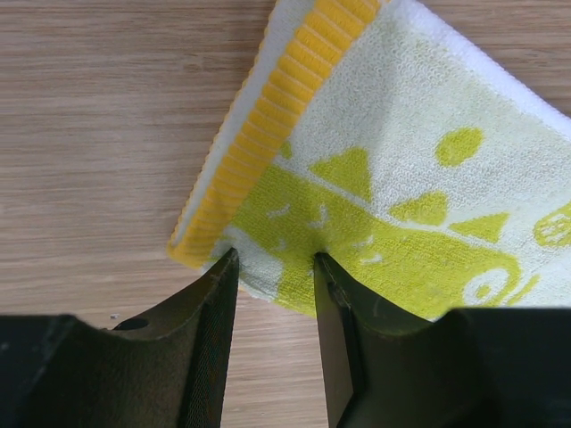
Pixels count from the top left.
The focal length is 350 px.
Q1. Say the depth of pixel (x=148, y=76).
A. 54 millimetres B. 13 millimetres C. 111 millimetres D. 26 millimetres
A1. C.

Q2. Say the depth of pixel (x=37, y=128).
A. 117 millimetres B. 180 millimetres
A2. A.

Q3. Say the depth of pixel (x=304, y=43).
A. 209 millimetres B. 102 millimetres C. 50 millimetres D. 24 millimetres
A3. B.

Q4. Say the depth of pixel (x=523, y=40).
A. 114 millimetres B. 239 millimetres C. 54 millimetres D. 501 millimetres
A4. A.

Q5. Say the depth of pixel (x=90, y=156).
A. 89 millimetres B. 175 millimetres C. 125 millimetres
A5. C.

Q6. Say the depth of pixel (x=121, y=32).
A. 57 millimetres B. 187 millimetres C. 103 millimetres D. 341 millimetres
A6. C.

